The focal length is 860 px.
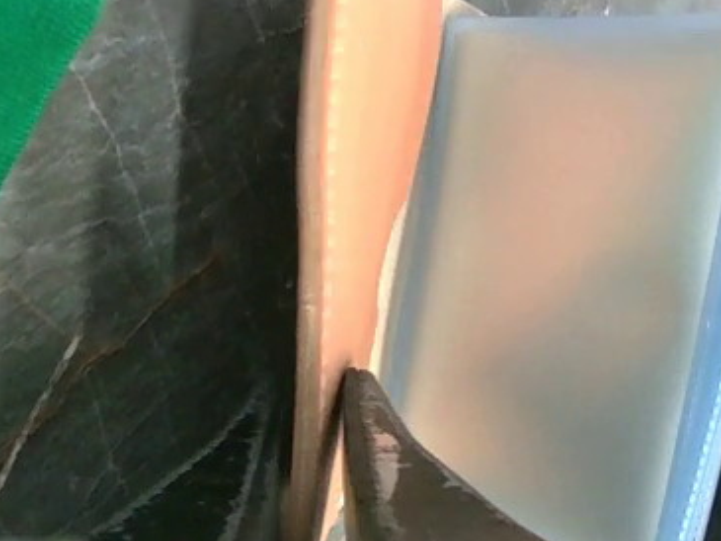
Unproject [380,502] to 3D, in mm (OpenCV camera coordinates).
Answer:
(2, 24, 88)

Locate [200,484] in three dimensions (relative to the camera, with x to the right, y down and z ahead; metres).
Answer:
(-0.018, 0.024, 0.093)

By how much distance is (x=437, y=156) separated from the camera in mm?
162

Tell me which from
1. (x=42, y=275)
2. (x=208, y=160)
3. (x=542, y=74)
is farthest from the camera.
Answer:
(x=542, y=74)

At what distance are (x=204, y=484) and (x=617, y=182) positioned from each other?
9.1 cm

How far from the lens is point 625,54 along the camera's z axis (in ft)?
0.48

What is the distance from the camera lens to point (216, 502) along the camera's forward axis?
8.7cm

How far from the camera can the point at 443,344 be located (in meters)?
0.16

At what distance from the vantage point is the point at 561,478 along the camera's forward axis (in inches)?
6.03

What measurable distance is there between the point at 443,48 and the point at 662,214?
0.05m

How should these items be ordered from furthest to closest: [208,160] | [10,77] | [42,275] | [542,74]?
1. [542,74]
2. [208,160]
3. [42,275]
4. [10,77]

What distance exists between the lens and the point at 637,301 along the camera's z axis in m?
0.15

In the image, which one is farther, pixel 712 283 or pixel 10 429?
pixel 712 283

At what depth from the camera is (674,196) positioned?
144mm

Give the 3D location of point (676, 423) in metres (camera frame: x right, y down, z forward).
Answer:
(0.052, 0.025, 0.143)

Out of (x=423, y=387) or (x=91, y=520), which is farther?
(x=423, y=387)

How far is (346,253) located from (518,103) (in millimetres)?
56

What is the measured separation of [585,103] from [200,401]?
0.08 meters

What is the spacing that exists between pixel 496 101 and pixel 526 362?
48 mm

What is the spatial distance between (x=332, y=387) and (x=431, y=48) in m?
0.07

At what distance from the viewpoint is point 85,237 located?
4.31 inches

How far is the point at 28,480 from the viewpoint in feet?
0.36

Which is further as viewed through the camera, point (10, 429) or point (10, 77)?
point (10, 429)
